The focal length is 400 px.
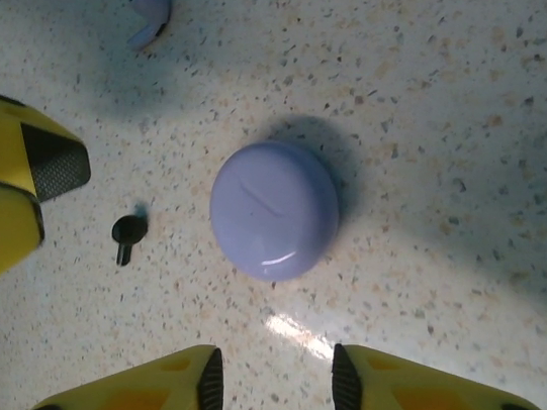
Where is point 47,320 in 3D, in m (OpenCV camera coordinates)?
(-0.156, 0.080, 0.267)

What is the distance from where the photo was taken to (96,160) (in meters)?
0.22

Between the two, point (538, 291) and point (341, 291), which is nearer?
point (538, 291)

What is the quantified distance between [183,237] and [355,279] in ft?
0.28

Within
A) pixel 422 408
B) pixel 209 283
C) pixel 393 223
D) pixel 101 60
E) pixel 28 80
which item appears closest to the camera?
pixel 422 408

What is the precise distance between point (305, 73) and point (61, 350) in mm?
241

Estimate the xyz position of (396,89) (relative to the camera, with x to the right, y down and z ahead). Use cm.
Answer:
(3.8, -3.6, 12.4)

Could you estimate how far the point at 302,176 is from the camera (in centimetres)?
12.5

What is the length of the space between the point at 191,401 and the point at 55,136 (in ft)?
0.35

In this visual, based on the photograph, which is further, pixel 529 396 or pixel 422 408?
pixel 529 396

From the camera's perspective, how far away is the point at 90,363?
239 mm

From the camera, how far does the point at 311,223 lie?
123mm

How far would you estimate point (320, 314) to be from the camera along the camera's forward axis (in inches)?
5.71

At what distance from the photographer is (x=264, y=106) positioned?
0.15 m

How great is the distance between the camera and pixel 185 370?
74 millimetres

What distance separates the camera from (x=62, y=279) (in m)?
0.25

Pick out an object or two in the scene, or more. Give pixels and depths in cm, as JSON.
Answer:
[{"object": "lavender case", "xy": [275, 209], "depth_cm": 12.8}, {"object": "black earbud", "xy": [126, 234], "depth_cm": 19.0}]

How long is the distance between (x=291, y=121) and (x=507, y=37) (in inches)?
2.75
